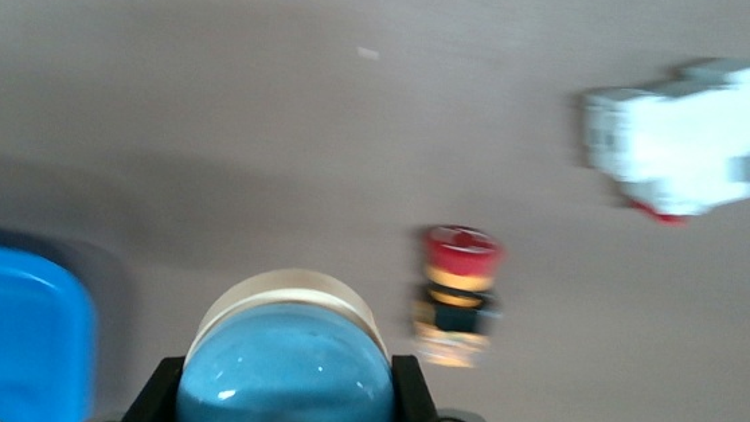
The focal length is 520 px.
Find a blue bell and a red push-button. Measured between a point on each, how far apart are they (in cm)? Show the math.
Blue bell: at (286, 403), depth ≈ 11.9 cm
Red push-button: at (461, 294), depth ≈ 29.2 cm
Offset in the image plane ≈ 8.7 cm
Depth offset = 29.2 − 11.9 = 17.3 cm
Straight-line distance = √(offset in the image plane² + depth offset²) = √(8.7² + 17.3²) = 19.4 cm
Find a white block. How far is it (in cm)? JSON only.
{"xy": [670, 149], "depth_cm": 25.8}
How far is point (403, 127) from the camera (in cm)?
29.2
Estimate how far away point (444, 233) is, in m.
0.301
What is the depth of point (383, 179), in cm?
30.1
